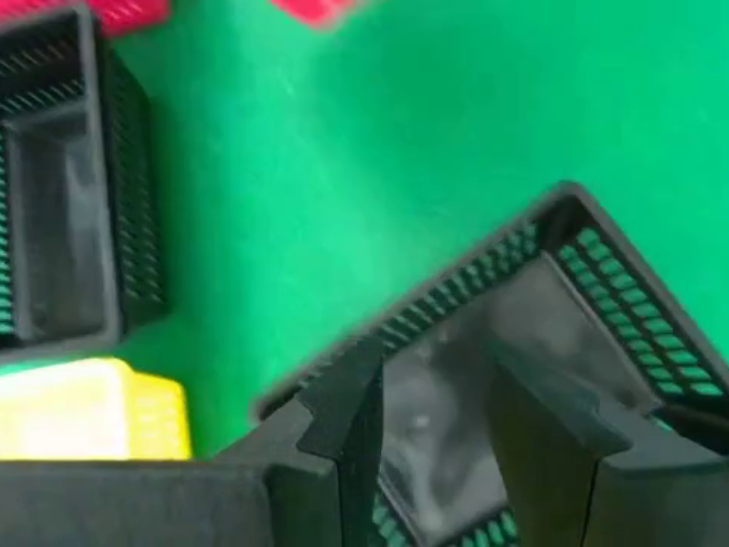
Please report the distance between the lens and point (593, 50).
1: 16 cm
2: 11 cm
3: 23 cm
3
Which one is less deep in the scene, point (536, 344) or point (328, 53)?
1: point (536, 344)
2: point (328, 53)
1
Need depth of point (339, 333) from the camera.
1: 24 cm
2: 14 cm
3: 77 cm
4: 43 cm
1
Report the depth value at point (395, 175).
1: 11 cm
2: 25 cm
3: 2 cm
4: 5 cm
2
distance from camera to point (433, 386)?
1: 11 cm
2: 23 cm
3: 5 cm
2
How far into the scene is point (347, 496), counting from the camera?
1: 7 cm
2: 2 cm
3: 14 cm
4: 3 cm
1
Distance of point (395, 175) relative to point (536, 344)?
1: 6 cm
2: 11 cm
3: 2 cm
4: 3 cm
2
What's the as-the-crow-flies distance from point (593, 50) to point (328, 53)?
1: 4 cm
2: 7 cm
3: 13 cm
3
